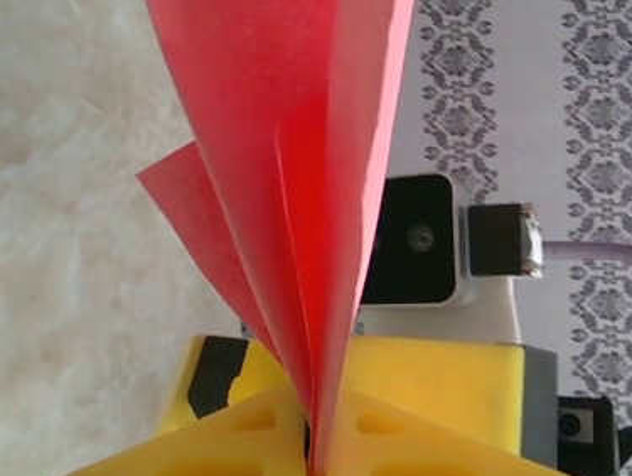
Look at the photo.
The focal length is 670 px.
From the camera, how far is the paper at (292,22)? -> Looks like 0.081 m.
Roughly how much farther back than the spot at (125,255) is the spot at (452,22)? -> Approximately 0.190 m.
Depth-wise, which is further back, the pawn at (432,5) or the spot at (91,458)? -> I can't find the pawn in this picture.
